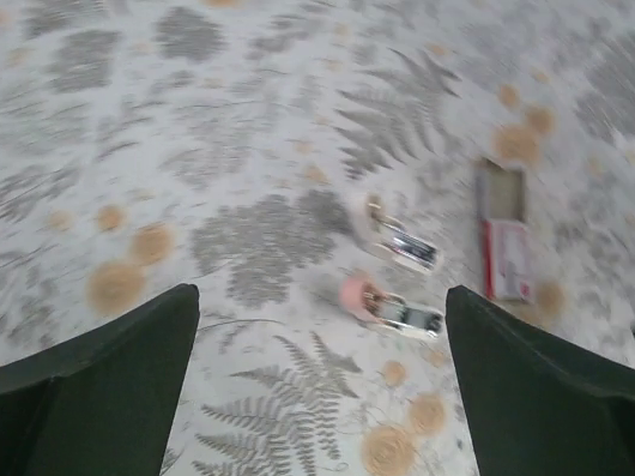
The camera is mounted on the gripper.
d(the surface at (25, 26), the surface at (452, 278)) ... 42.3 centimeters
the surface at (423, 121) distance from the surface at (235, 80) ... 17.3 centimeters
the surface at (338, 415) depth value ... 34.8 centimeters
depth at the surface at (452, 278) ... 38.7 centimeters
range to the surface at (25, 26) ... 40.1 centimeters
